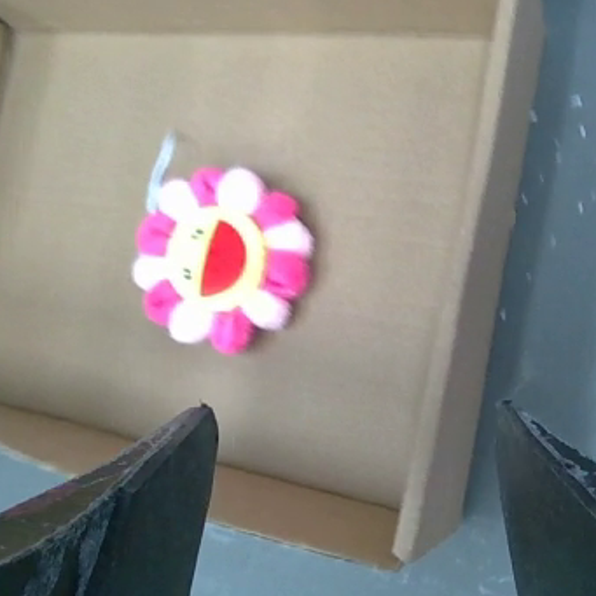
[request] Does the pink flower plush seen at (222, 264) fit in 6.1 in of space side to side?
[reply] yes
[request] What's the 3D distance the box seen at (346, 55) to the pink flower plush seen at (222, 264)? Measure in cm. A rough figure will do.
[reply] Estimated: 10 cm.
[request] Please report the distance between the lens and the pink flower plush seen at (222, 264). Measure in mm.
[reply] Depth: 259 mm.
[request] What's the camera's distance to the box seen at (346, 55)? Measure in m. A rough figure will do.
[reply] About 0.27 m.
